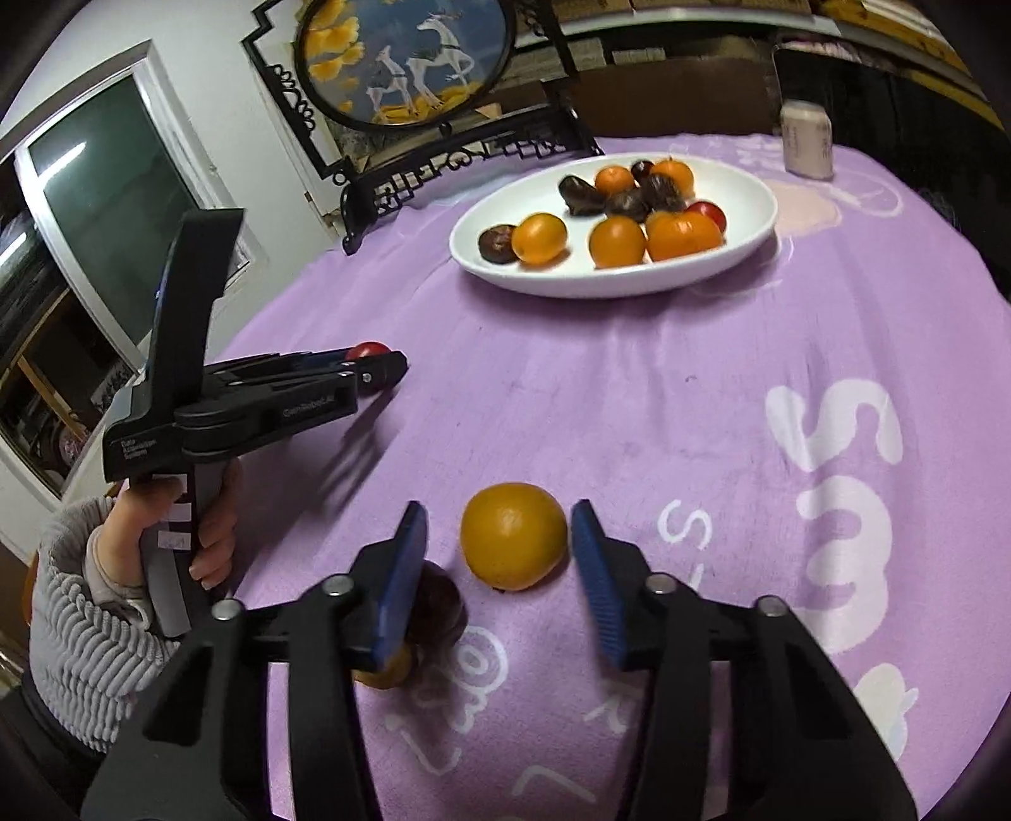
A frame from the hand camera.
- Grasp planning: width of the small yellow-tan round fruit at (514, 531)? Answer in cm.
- 3.5 centimetres
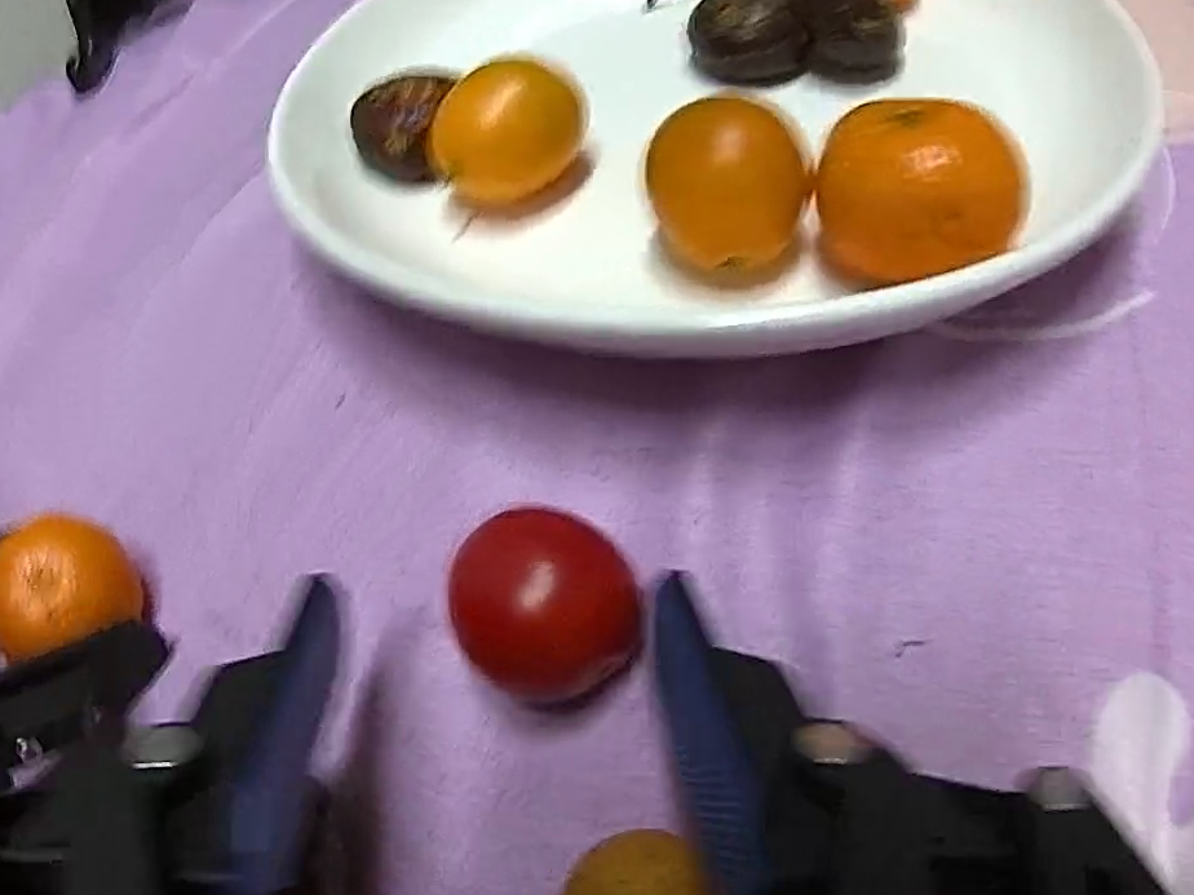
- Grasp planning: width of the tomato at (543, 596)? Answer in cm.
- 2.8 centimetres
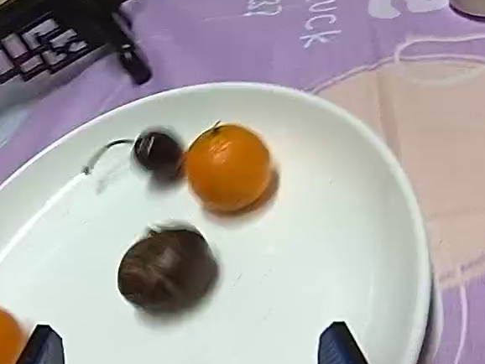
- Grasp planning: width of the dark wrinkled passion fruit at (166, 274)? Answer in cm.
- 4.1 centimetres
